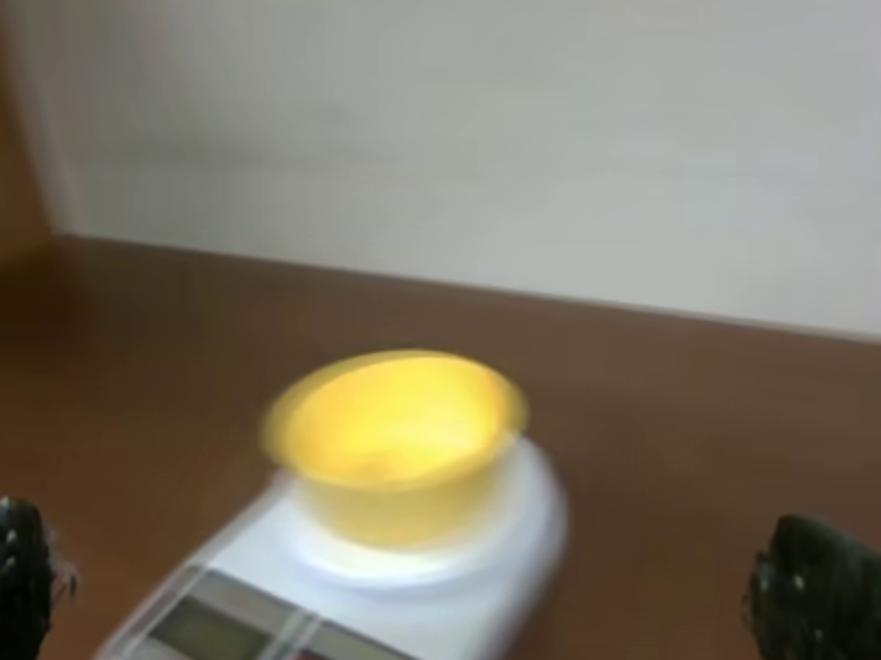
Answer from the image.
How much reach is still needed along the approach axis to get level with the pale yellow bowl seen at <390, 430>?
a: 24.9 inches
b: 16.5 inches
c: 10.9 inches
Answer: c
The pale yellow bowl seen at <390, 430>, left of the hand or right of it?
a: right
b: left
Answer: b
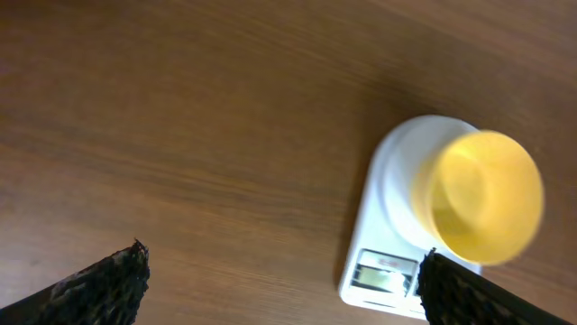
How much reach is still needed along the approach axis to get level with the pale yellow bowl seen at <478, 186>?
a: 4.8 inches
b: 7.7 inches
c: 3.0 inches
Answer: b
The white scale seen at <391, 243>, left of the hand or right of it?
a: right
b: left
Answer: a
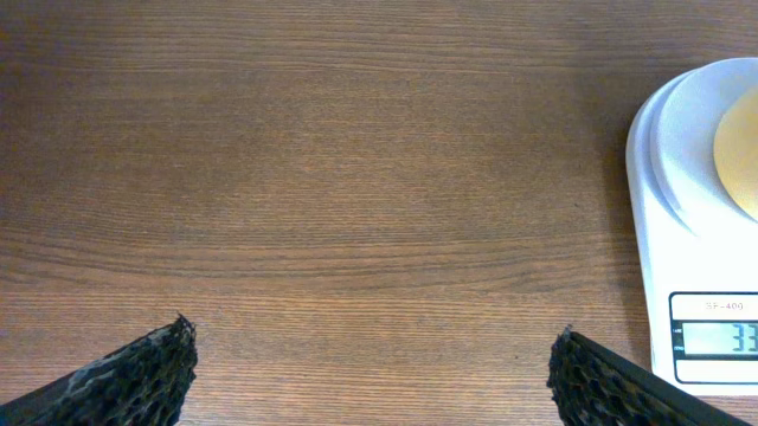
How much reach is still needed along the approach axis to get level with the yellow plastic scoop?
a: 5.5 inches
b: 24.1 inches
c: 11.5 inches
Answer: a
The yellow plastic scoop, left of the hand or right of it?
a: left
b: right
Answer: b
